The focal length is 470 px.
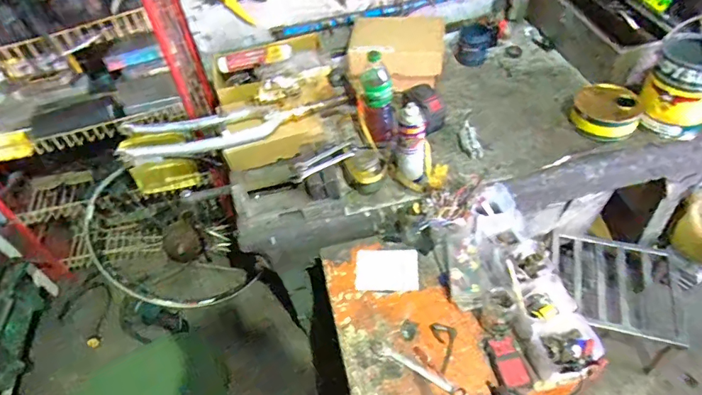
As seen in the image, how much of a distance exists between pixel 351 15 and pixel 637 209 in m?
0.951

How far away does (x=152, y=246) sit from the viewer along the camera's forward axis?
1.449m

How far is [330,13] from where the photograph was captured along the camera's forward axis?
1252mm

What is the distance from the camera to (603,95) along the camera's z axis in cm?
112.4

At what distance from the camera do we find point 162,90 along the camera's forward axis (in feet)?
3.823

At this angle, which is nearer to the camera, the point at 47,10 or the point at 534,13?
the point at 47,10

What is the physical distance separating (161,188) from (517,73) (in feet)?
3.398

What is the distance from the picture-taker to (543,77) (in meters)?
1.198

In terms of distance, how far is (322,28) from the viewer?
1.275 metres

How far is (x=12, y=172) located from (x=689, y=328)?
1891mm

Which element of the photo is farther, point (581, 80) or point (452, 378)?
point (581, 80)

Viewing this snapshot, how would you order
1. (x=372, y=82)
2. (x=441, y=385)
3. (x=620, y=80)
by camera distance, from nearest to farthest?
(x=441, y=385)
(x=372, y=82)
(x=620, y=80)

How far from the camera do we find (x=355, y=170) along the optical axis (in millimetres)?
1101

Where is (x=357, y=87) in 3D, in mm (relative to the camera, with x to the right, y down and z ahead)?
(16, -261, 1109)

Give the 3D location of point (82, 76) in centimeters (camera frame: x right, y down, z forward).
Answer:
(-69.2, -31.2, 120.1)

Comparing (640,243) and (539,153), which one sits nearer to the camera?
(539,153)

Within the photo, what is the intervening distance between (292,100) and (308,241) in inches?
14.41

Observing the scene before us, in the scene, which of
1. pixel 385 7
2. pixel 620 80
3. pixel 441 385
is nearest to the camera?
pixel 441 385

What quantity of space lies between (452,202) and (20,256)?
1239mm

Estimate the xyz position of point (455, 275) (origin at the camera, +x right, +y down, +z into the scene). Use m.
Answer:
(0.220, 0.164, 0.980)

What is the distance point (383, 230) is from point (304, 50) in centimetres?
54.2

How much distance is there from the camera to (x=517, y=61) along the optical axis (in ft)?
4.112

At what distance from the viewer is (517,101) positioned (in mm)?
1195
